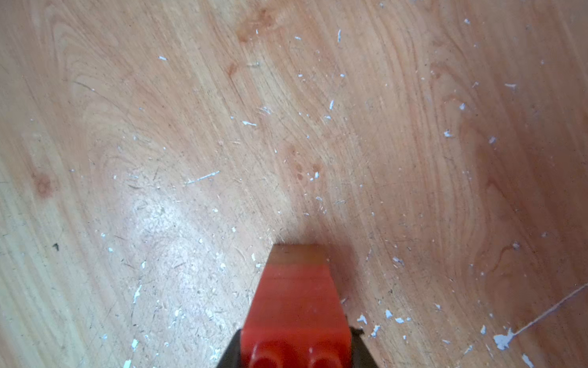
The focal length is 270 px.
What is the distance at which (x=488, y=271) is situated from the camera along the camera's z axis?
0.550 feet

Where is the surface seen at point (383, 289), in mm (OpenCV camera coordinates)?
(58, 64, 171)

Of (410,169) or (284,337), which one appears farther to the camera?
(410,169)

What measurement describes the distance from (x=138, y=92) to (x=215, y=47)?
0.191 ft

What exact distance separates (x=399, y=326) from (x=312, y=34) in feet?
0.604

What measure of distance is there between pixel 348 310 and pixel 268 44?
0.168 metres

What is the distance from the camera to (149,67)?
6.98 inches

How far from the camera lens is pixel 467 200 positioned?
16.8 cm

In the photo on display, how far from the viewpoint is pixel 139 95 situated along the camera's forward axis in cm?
17.8

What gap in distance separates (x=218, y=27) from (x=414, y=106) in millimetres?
134

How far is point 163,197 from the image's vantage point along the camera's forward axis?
178 mm

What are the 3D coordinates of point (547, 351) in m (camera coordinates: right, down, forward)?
(0.162, 0.100, 0.166)

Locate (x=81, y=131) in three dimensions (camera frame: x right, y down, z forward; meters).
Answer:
(-0.142, -0.032, 0.180)

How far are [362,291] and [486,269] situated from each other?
7.9 cm

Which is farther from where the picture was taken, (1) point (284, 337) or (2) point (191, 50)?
(2) point (191, 50)

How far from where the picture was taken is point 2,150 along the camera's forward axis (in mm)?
183

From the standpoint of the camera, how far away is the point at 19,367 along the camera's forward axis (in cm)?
18.4

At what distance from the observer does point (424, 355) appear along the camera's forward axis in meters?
0.170

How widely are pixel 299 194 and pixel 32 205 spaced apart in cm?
18.2

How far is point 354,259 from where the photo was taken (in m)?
0.171
